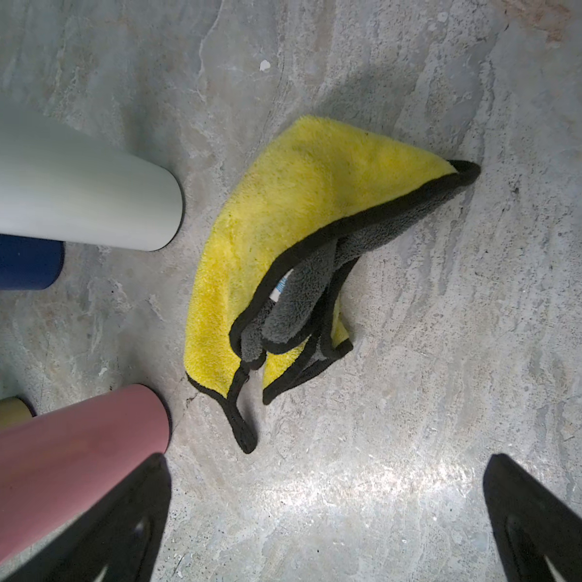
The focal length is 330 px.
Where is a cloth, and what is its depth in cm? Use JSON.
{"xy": [335, 188], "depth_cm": 16.1}
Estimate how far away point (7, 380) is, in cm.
33.3
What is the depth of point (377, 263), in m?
0.219
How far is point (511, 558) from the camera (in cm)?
8.0
